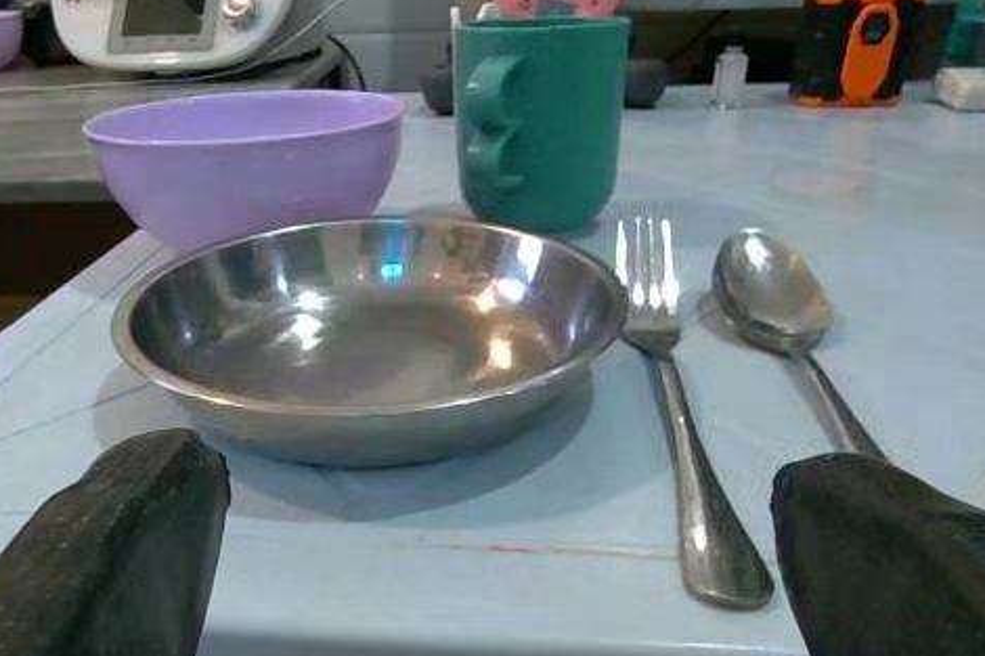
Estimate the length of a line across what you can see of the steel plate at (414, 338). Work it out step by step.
Real size: about 14.2 cm
Endpoints: (127, 366), (624, 318)
Size in pixels = sqrt((624 - 127)^2 + (366 - 318)^2) = 499 px
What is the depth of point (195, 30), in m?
0.882
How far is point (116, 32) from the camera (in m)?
0.896
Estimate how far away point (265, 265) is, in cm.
32.2
